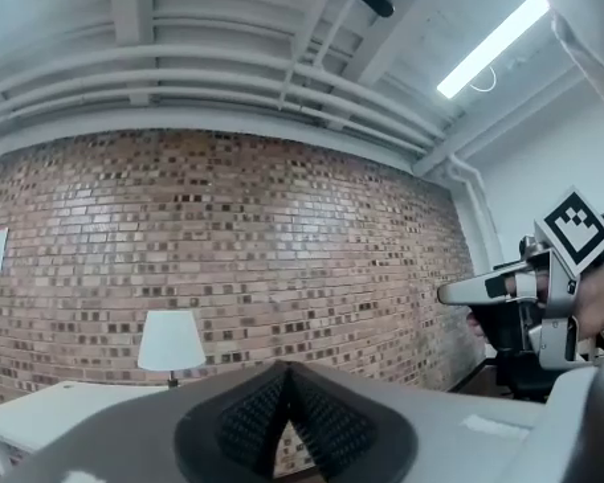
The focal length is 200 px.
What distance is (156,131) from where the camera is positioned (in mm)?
1132

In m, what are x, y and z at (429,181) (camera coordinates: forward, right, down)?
(2.340, 1.634, -0.787)

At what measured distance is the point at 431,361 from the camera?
1.37 metres

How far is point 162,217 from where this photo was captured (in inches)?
38.00

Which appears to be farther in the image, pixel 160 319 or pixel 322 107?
pixel 322 107

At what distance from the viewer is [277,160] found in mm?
1426

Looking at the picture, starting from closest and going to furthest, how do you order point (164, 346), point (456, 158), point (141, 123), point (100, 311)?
point (164, 346), point (100, 311), point (141, 123), point (456, 158)

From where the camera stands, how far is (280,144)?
149.7cm

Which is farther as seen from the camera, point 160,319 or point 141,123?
point 141,123

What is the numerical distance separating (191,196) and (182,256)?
37.3 centimetres

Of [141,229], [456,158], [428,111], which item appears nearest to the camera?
[141,229]

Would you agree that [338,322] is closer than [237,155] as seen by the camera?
Yes

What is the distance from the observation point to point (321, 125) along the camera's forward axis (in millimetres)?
1808

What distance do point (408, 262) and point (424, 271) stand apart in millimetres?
232

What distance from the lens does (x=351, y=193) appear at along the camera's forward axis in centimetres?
160.6

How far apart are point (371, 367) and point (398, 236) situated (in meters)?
1.08

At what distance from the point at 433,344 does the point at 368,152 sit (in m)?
1.90

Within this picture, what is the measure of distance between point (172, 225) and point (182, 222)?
5.4 cm

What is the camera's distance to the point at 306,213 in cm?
135.2

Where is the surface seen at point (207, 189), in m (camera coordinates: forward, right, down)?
(1.131, -0.569, -0.326)

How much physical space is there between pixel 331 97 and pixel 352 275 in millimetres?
1336

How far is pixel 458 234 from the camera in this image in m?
2.24

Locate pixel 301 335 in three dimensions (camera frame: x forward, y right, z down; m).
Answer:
(1.047, 0.002, 0.529)
